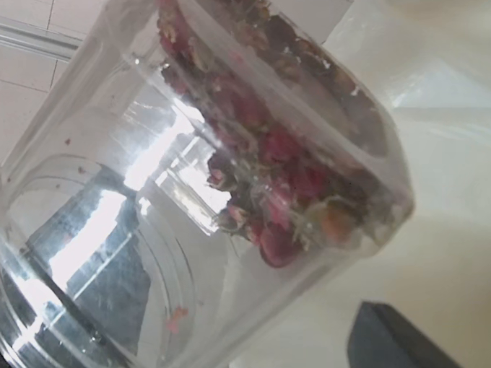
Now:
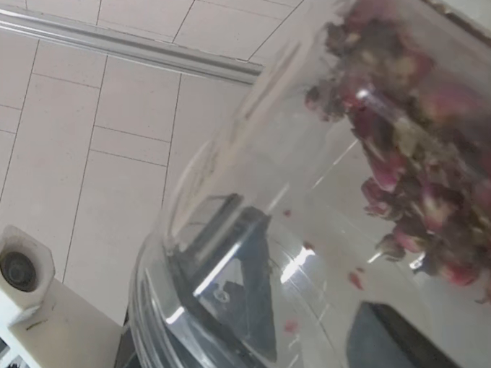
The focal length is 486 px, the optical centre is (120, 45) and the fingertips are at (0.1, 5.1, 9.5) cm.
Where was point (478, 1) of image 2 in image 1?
[391, 23]
